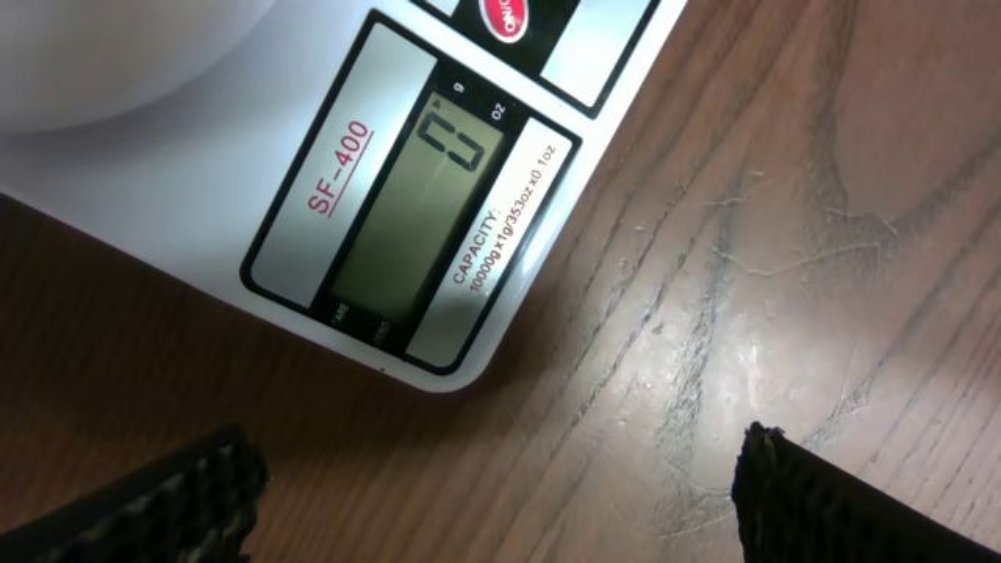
Measure longest side of the display located at (449, 146). (Unit: inches) A rough figure will do. Answer: 2
How far away does the display located at (449, 146) sit from the point where this was shot? (Unit: inches) A rough figure will do. Answer: 5
